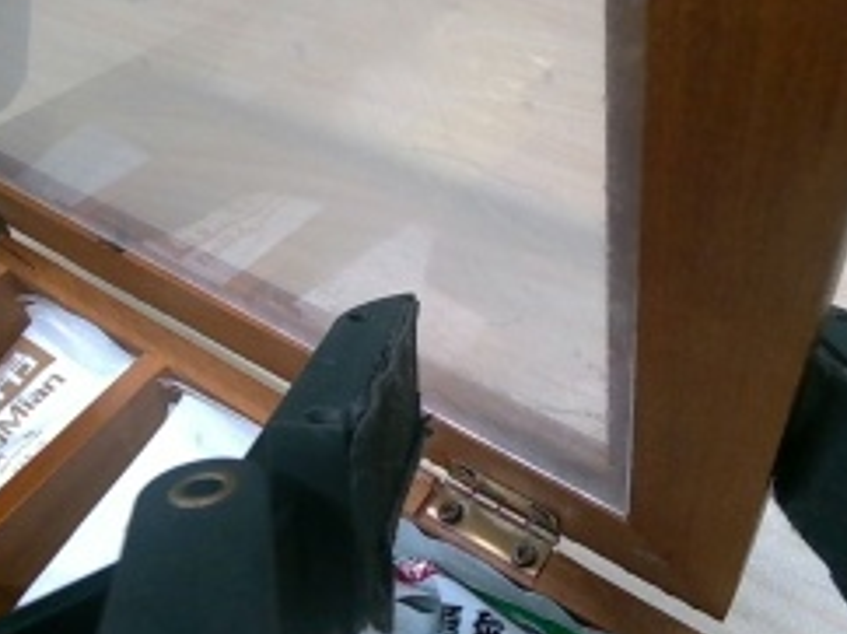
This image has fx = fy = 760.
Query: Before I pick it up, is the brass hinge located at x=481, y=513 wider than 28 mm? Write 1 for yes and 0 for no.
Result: 0
